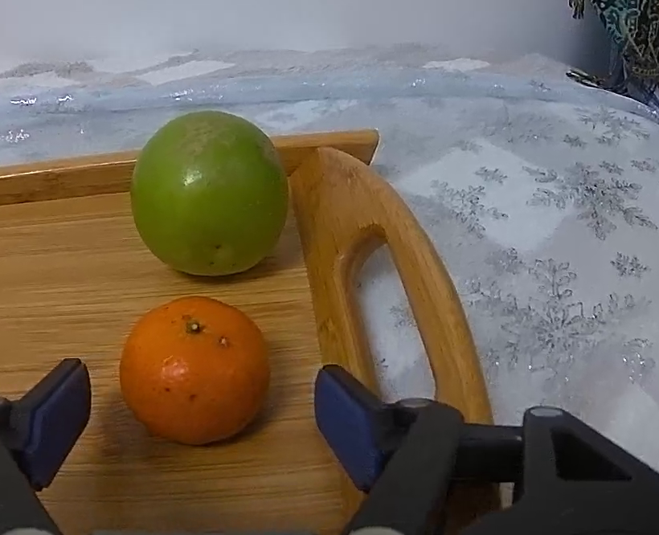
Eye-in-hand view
Input: Which of the two, the surface at (582, 193) or the surface at (403, 428), is further from the camera? Use a full sentence.
Output: Of the pair the surface at (582, 193) and the surface at (403, 428), the one farther out is the surface at (582, 193).
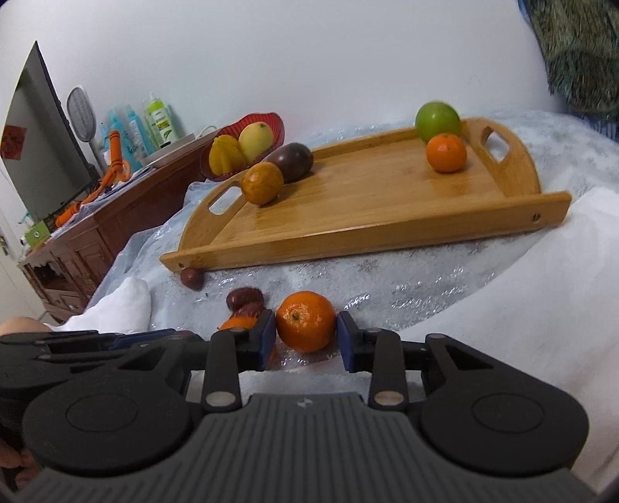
Input: Which of the two, the surface at (82, 113) or the surface at (293, 18), is further from the camera? Use a full sentence.
Output: Of the pair the surface at (82, 113) and the surface at (293, 18), the one farther out is the surface at (82, 113).
